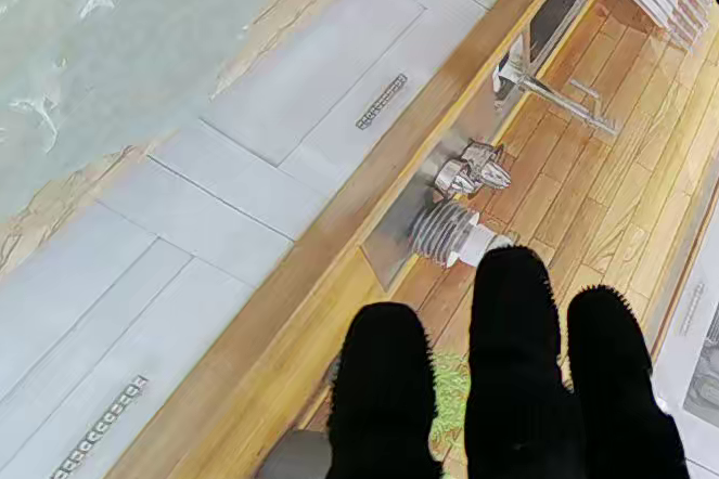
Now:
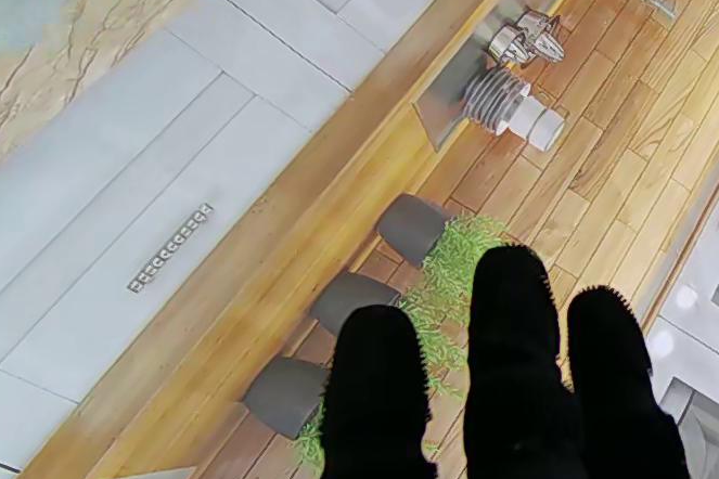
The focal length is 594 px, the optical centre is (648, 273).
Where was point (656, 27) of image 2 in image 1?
[599, 145]
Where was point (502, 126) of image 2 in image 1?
[453, 257]
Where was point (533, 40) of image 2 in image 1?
[478, 170]
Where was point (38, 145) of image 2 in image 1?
out of view
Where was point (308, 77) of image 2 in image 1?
[250, 232]
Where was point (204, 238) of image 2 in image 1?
[138, 413]
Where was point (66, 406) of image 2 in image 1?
out of view
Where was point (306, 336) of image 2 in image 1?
out of view
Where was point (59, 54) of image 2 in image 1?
out of view
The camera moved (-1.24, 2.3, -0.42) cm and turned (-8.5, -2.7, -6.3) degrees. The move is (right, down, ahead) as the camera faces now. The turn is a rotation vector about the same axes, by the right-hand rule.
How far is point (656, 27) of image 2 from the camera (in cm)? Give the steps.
Match in image 1: (599, 145)
Lens distortion: small
With the camera's turn undone = (599, 145) rotated by (8.5, 2.7, 6.3) degrees = (645, 46)
Shift in y = 46 - 27 = 19 px
Pixels from centre = 46 - 273 = -227 px
Depth = (focal length × move down - pixels from centre × move ahead) / shift = (594 × 2.3 - (-227) × (-0.42)) / 19 = (1366.2 - 95.34) / 19 = 1270.86 / 19 = 66.9 cm
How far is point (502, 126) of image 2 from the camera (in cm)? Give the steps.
Match in image 1: (453, 257)
Lens distortion: small
With the camera's turn undone = (453, 257) rotated by (8.5, 2.7, 6.3) degrees = (488, 149)
Shift in y = 149 - 126 = 23 px
Pixels from centre = 149 - 273 = -124 px
Depth = (focal length × move down - pixels from centre × move ahead) / shift = (594 × 2.3 - (-124) × (-0.42)) / 23 = (1366.2 - 52.08) / 23 = 1314.12 / 23 = 57.1 cm
